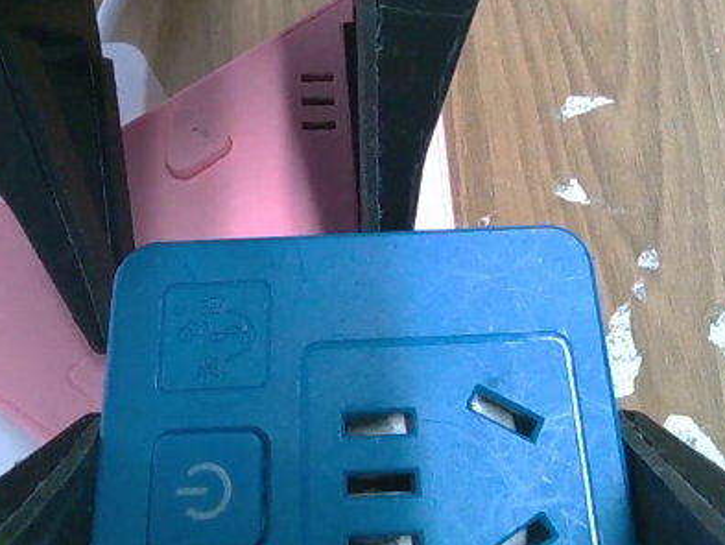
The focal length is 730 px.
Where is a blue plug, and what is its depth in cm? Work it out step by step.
Location: (360, 436)
Edge pixels: (102, 432), (617, 432)
Apparent size = 617 - 102 = 515 px
Actual size ≈ 5.7 cm
Depth = focal length * actual size / apparent size = 730 * 5.7 / 515 = 8.1 cm
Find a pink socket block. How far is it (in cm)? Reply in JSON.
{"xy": [246, 156], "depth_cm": 16.5}
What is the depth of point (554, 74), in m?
0.197
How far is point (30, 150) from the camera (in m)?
0.108
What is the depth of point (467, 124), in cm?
19.9
